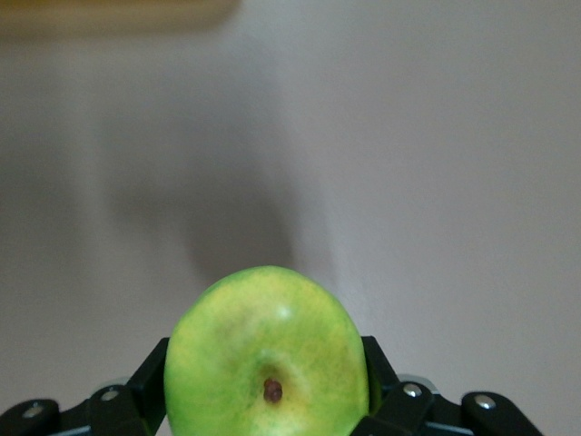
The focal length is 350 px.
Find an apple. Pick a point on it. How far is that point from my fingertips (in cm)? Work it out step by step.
Where the fingertips would meet: at (269, 347), depth ≈ 16.4 cm
Apple: at (265, 359), depth ≈ 10.9 cm
Forward = object depth - fingertip depth = 10.9 - 16.4 = -5.5 cm
Right of the fingertips ≈ 0.2 cm
Down from the fingertips ≈ -1.6 cm
Straight-line distance = sqrt(forward^2 + right^2 + down^2) = sqrt((-5.5)^2 + 0.2^2 + (-1.6)^2) = 5.7 cm
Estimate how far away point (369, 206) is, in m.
0.26
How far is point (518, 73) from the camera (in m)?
0.27
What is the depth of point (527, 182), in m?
0.27
